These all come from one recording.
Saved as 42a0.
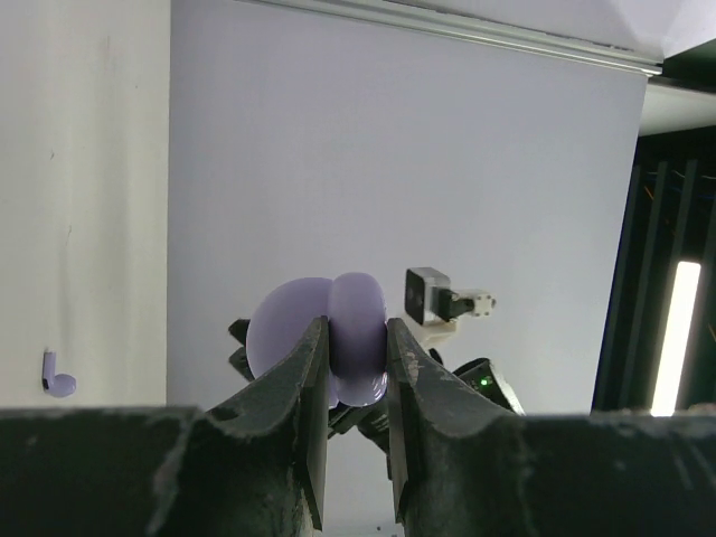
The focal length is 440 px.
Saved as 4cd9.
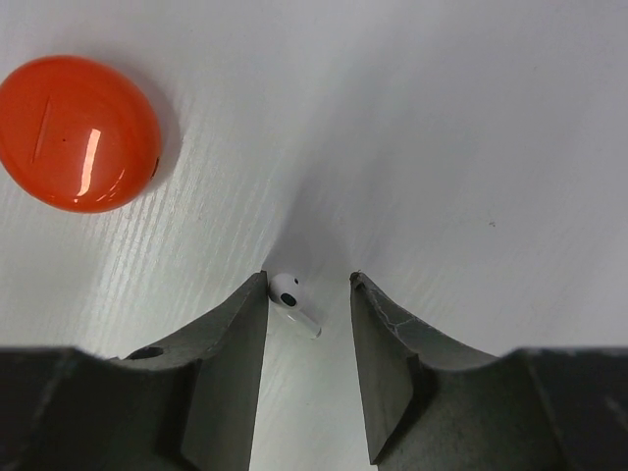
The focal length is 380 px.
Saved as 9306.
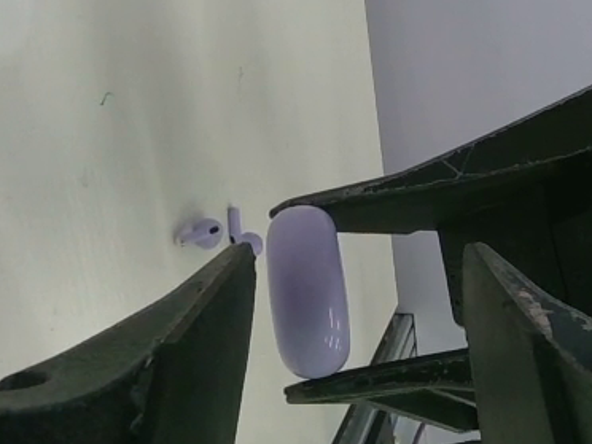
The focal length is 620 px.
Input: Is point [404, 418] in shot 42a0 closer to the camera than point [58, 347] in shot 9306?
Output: Yes
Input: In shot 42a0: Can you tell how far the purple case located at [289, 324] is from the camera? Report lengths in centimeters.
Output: 15.4
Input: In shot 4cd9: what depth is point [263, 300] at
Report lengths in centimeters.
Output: 13.1
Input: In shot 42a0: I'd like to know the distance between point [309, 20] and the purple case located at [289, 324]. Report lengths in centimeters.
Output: 72.1
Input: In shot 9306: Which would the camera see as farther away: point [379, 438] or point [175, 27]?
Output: point [379, 438]
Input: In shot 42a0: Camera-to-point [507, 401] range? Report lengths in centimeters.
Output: 34.6
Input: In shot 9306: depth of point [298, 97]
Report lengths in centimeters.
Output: 48.9
